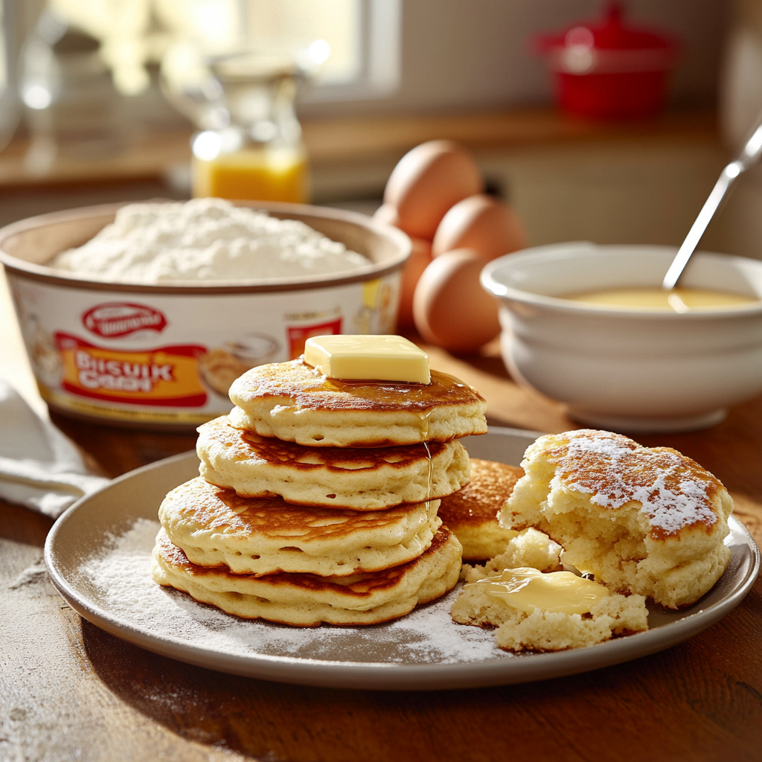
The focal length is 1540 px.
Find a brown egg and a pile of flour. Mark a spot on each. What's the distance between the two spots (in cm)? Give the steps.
Brown egg: pixel (455, 303), depth ≈ 80.8 cm
Pile of flour: pixel (204, 246), depth ≈ 72.6 cm
Difference across the image ≈ 12.4 cm
Depth difference = 80.8 - 72.6 = 8.2 cm
Straight-line distance = √(difference across the image² + depth difference²) = √(12.4² + 8.2²) = 14.9 cm
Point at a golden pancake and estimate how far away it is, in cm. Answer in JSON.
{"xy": [312, 588], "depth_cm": 52.5}
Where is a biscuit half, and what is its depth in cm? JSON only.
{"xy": [625, 513], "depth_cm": 53.6}
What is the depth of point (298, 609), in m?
0.528
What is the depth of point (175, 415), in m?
0.702
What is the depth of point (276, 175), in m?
0.924
